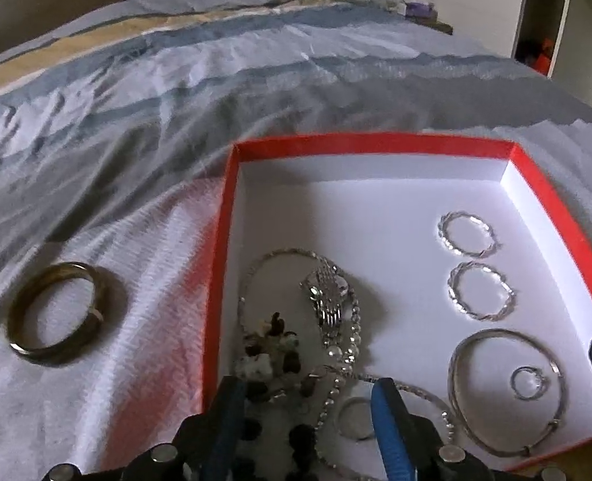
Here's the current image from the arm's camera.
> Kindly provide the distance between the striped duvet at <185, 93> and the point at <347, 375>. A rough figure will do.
approx. 15 inches
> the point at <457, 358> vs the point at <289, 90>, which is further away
the point at <289, 90>
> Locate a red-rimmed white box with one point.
<564, 226>
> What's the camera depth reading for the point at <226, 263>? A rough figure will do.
approx. 7 inches
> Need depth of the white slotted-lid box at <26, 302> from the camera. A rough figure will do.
not found
